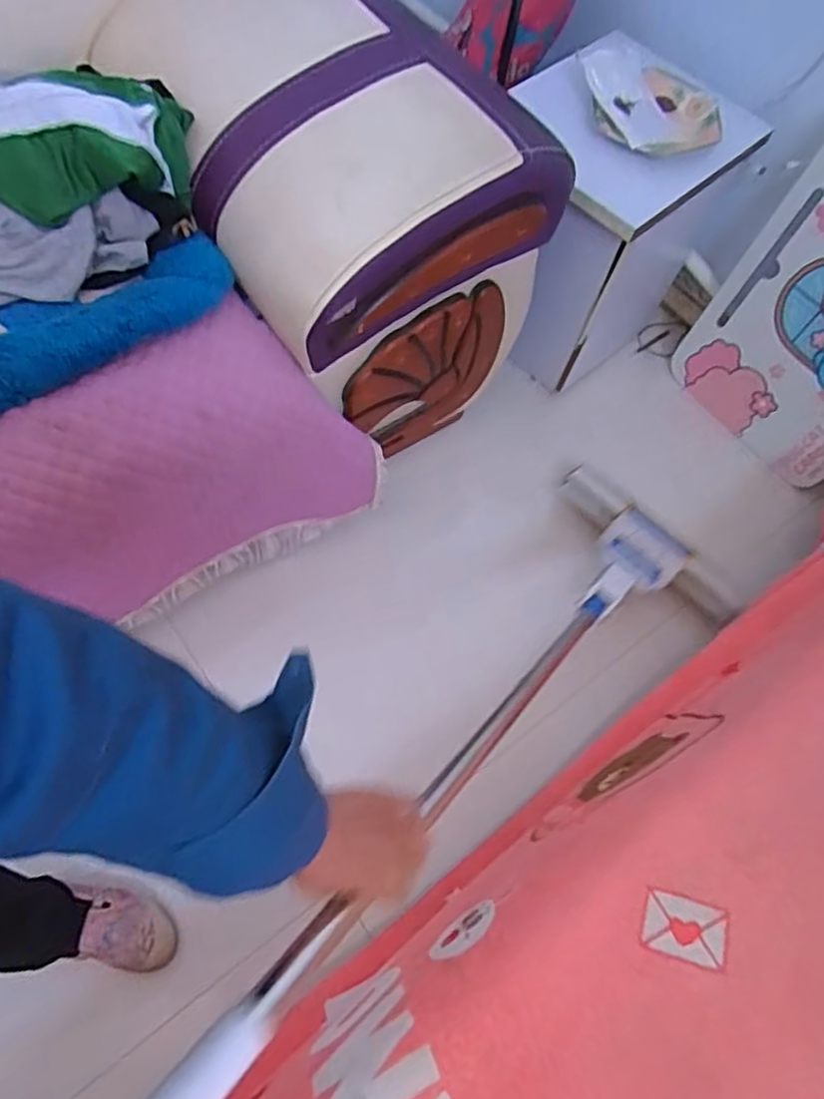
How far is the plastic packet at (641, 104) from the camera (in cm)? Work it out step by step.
Edge pixels: (579, 53), (717, 142)
Physical span ~ 27.1 cm
Apparent span = sqrt((717 - 579)**2 + (142 - 53)**2) = 164 px
Focal length ~ 670 px
Distance from the camera = focal length * physical span / apparent span = 670 * 27.1 / 164 = 110.7 cm
